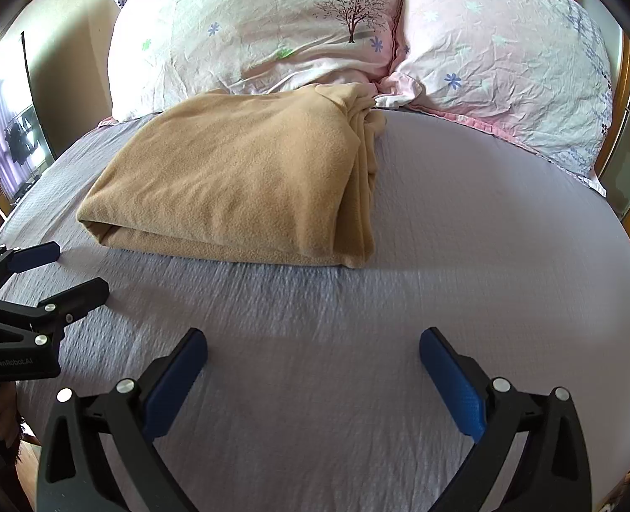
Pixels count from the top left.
Q1. Pick the nearer of the spot at (350,220) and the spot at (390,206).
A1. The spot at (350,220).

Q2. Of the two, the spot at (118,135) and the spot at (197,196), which one is farther back?
A2. The spot at (118,135).

Q3. Is the camera closer to the spot at (109,219) than to the spot at (303,75)? (Y/N)
A3. Y.

Q4. Work out how far the spot at (493,268) is from the camera's viewpoint.
A4. About 138mm.

Q5. how far apart the spot at (197,196) and the spot at (118,135)
A5. About 414mm.

